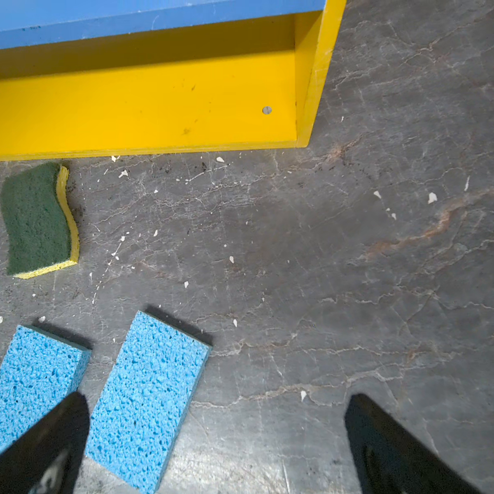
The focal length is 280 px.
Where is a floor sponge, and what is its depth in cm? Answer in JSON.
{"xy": [34, 206], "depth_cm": 29.4}
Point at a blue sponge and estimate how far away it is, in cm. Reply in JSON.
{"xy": [42, 369], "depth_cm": 25.7}
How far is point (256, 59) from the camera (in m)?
0.311
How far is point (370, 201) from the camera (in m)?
0.268
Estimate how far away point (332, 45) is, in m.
0.185
